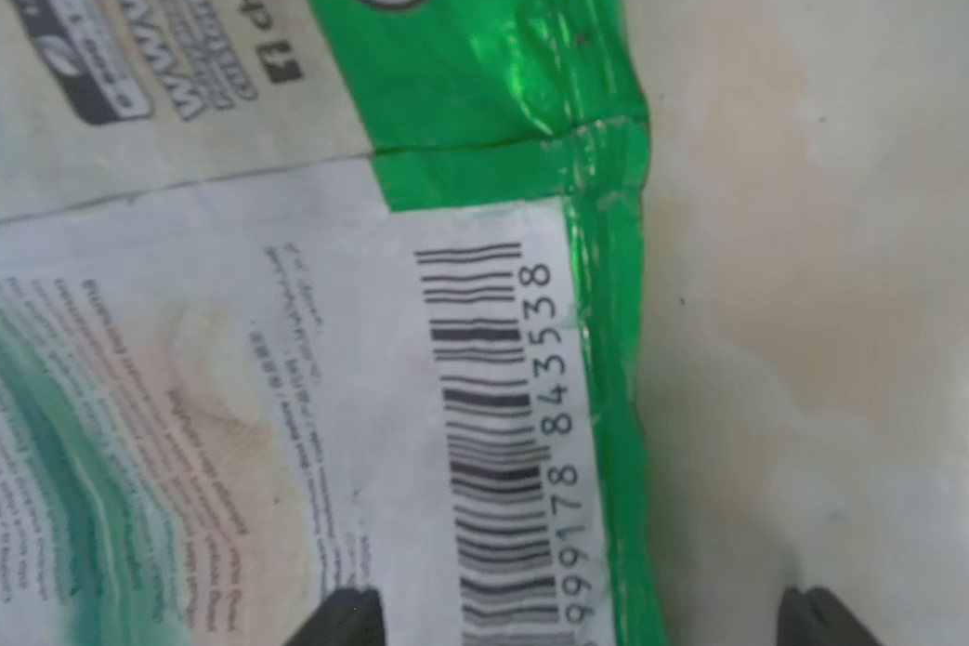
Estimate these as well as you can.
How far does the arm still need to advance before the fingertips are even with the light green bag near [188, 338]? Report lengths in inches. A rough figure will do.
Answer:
1
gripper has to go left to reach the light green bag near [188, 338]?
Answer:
Yes.
